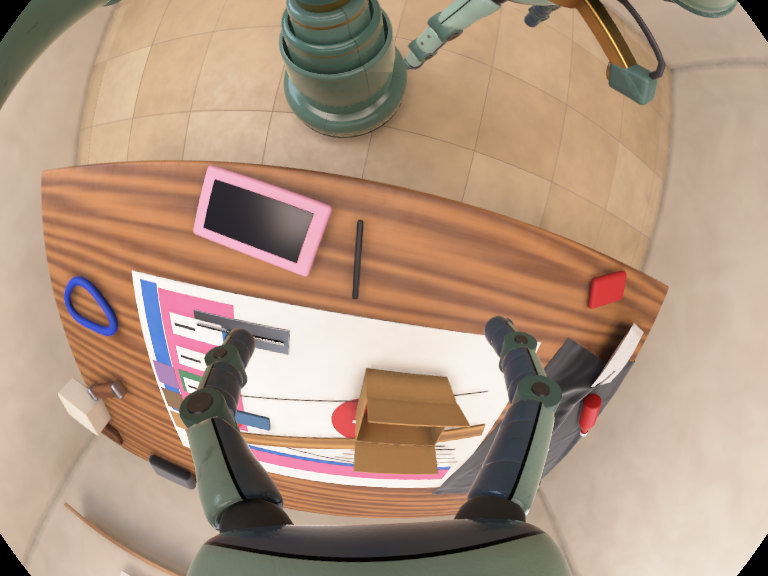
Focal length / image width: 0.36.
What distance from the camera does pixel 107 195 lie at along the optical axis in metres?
0.363

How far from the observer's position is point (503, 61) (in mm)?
884

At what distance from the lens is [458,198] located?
45.03 inches

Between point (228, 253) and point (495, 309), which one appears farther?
point (495, 309)

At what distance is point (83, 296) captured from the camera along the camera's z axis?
44.4 cm

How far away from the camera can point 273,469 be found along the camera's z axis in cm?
70.2

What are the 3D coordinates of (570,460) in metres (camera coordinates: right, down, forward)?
(1.529, 1.415, 1.570)

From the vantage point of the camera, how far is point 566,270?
19.45 inches

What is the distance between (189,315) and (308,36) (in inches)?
25.64

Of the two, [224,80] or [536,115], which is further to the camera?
[536,115]

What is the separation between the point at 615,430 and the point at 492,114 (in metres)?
2.147

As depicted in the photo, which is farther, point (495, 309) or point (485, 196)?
point (485, 196)

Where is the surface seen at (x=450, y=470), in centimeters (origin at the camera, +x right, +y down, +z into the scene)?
(21.7, 59.5, 74.1)

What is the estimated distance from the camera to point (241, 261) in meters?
0.450

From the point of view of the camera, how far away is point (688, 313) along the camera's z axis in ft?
2.990

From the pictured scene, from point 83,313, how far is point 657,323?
278.8 centimetres

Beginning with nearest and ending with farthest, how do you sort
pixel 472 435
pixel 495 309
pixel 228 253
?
1. pixel 228 253
2. pixel 495 309
3. pixel 472 435

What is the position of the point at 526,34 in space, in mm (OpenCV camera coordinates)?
(706, -1256, 810)

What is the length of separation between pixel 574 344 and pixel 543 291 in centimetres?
21.3

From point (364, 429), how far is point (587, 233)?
4.934 feet

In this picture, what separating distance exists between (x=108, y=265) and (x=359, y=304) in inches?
24.85

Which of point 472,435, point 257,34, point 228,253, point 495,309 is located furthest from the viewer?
point 257,34

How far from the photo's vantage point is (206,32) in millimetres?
715
